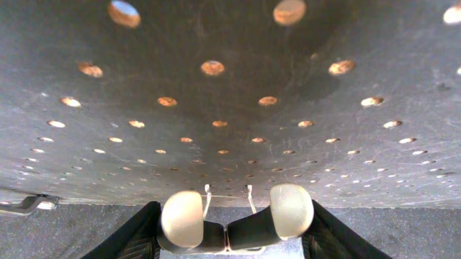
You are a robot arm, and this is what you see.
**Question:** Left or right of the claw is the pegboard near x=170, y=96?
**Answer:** left

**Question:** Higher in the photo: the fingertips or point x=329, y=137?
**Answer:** point x=329, y=137

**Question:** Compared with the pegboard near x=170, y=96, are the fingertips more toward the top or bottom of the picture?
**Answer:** bottom

